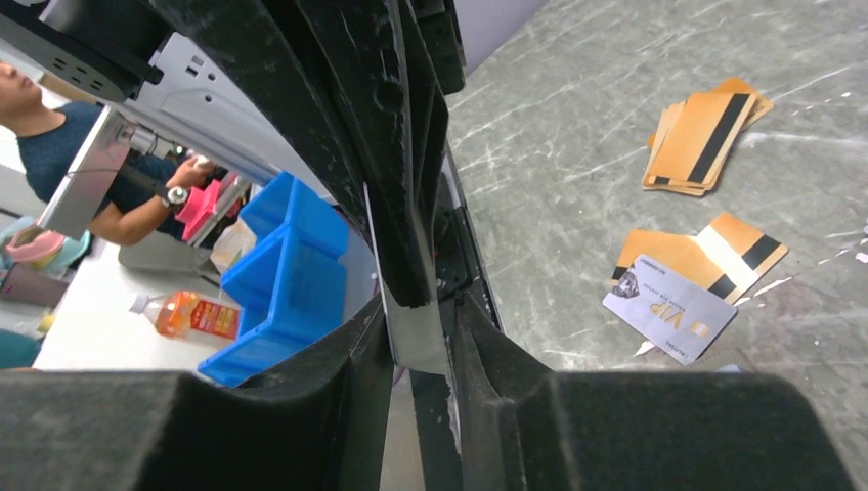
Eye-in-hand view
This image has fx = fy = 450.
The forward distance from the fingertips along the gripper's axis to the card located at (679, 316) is 9.0 cm.
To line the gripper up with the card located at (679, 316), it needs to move 18.3 cm to the right.
